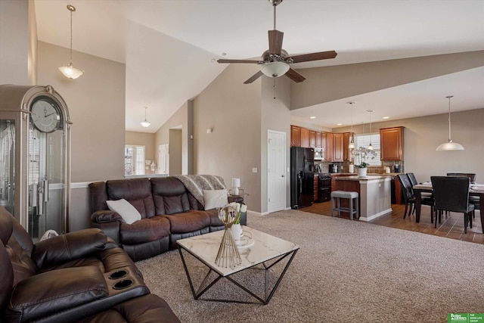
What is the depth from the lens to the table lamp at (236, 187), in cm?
428.5
